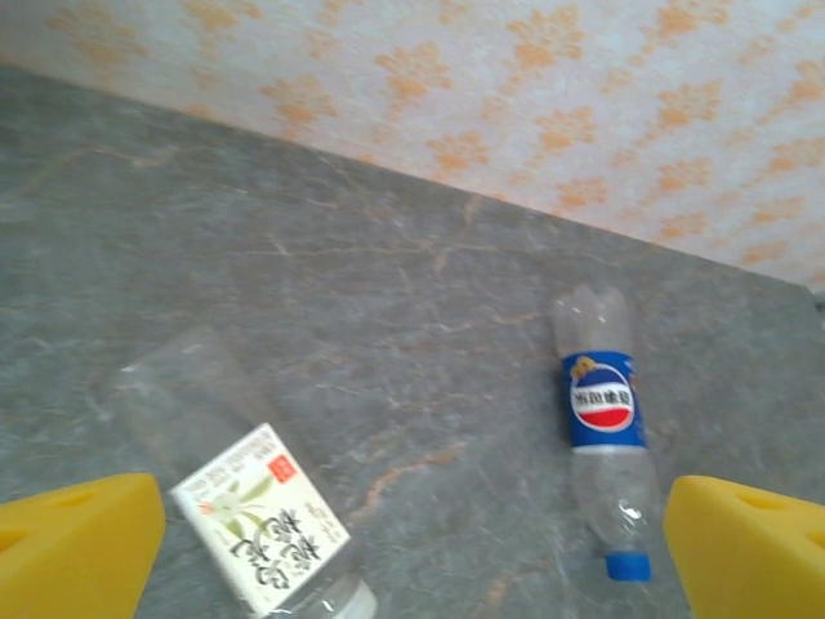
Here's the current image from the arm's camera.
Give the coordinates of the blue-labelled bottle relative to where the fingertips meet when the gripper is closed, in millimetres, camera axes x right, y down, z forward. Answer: (156, 89, 289)
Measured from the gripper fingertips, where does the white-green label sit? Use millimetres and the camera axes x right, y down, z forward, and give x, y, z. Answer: (-80, 70, 172)
